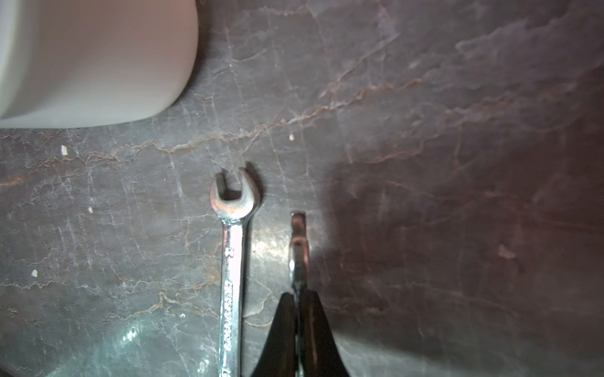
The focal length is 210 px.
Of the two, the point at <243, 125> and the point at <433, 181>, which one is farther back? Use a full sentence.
Given the point at <243, 125> and the point at <433, 181>, the farther one from the lens is the point at <243, 125>.

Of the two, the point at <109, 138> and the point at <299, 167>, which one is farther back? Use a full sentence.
Given the point at <109, 138> and the point at <299, 167>, the farther one from the lens is the point at <109, 138>.

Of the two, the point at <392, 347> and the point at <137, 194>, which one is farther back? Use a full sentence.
Given the point at <392, 347> and the point at <137, 194>, the farther one from the lens is the point at <137, 194>.

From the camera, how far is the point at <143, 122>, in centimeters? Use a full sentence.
The distance from the camera to the point at <143, 122> is 12.4 centimetres.

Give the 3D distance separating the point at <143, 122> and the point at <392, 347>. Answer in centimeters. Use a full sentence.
As the crow flies, the point at <143, 122> to the point at <392, 347> is 17.2 centimetres.

